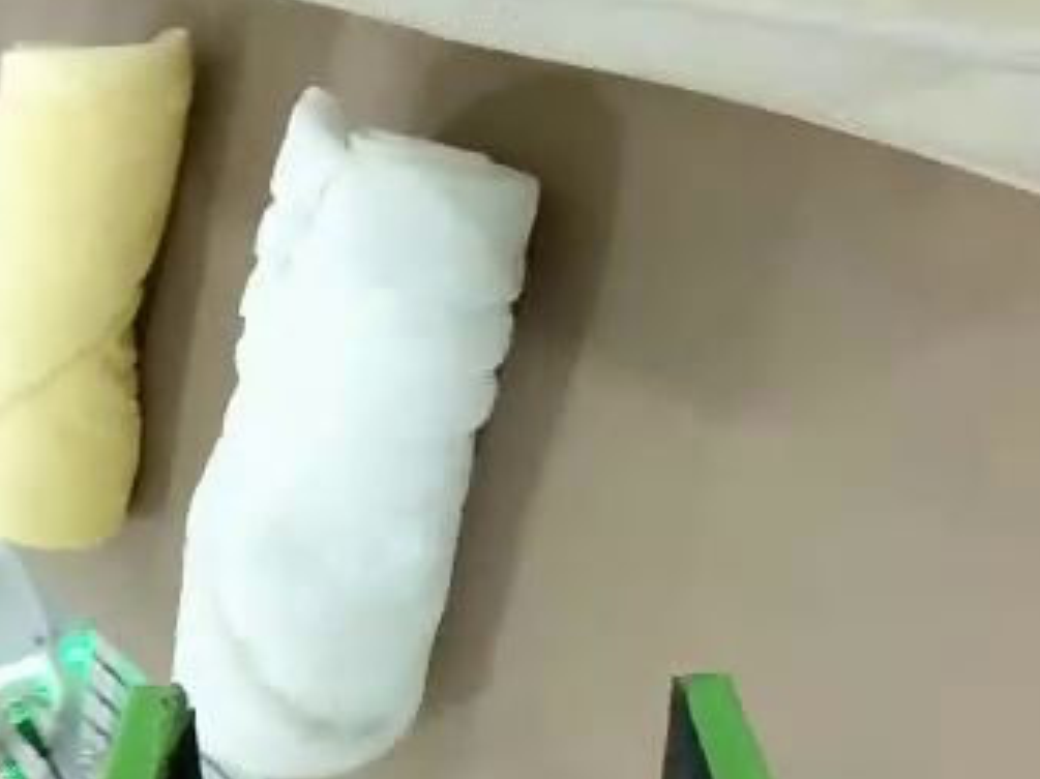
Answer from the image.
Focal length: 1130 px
Operator: Straight-line distance, the yellow towel at pixel column 82, row 119 to the white towel at pixel column 392, row 237?
(A) 33 cm
(B) 10 cm
(C) 18 cm
Robot: (C) 18 cm
Operator: What's the minimum gripper opening that fits around the white towel at pixel column 392, row 237?
(A) 15 cm
(B) 7 cm
Robot: (B) 7 cm
Operator: In terms of distance to the camera, which is greater: the yellow towel at pixel column 82, row 119 or the white towel at pixel column 392, row 237?
(A) the yellow towel
(B) the white towel
Robot: (A) the yellow towel
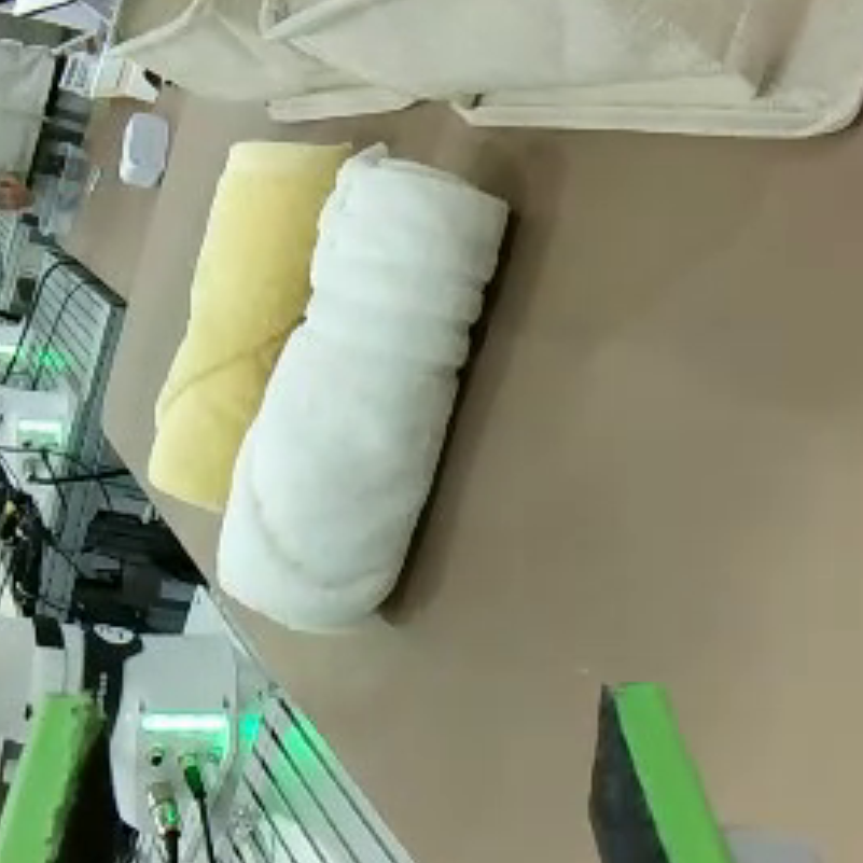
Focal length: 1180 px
Operator: Straight-line distance, the white towel at pixel column 350, row 425 to the yellow towel at pixel column 250, row 292?
(A) 10 cm
(B) 18 cm
Robot: (B) 18 cm
Operator: In terms of distance to the camera, which is greater: the yellow towel at pixel column 250, row 292 or the white towel at pixel column 350, row 425?
(A) the white towel
(B) the yellow towel
Robot: (B) the yellow towel
